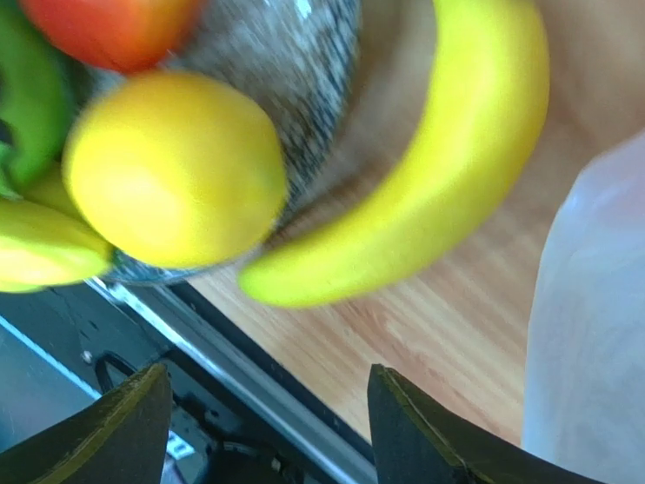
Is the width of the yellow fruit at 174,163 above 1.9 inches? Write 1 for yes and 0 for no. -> 1
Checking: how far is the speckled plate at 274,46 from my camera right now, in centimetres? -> Looks like 19 centimetres.
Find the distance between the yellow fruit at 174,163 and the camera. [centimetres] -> 16 centimetres or so.
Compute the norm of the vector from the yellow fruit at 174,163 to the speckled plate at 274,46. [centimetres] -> My estimate is 6 centimetres.
